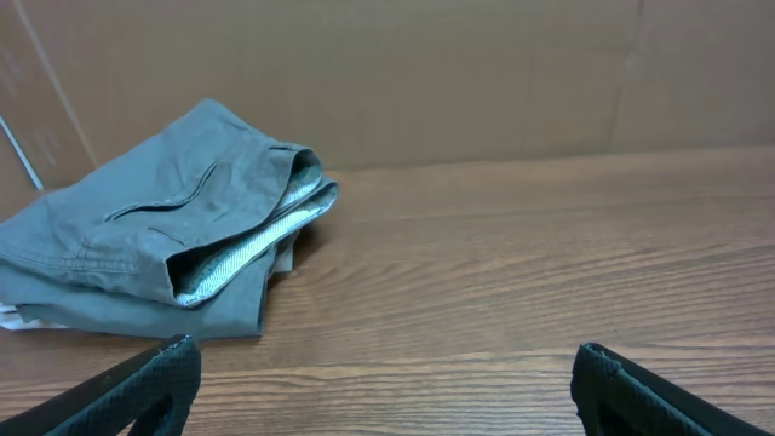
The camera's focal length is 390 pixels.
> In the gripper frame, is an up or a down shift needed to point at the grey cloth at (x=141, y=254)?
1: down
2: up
1: down
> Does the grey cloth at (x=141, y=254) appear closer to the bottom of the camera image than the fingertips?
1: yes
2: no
2: no
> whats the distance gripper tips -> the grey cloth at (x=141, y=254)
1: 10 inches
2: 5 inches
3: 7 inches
1: 10 inches
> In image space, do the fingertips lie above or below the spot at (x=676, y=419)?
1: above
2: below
1: above
